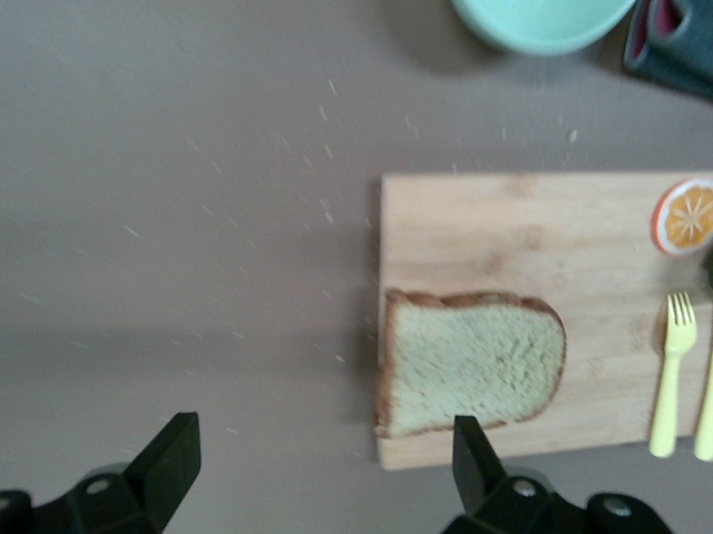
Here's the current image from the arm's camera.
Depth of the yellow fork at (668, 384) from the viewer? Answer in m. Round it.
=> approximately 0.36 m
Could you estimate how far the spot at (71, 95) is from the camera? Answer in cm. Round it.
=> approximately 26 cm
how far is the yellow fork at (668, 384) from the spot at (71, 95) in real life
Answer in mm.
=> approximately 496 mm
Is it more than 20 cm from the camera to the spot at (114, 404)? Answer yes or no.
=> yes
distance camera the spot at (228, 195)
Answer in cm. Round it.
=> approximately 29 cm
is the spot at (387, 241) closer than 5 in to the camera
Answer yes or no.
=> no
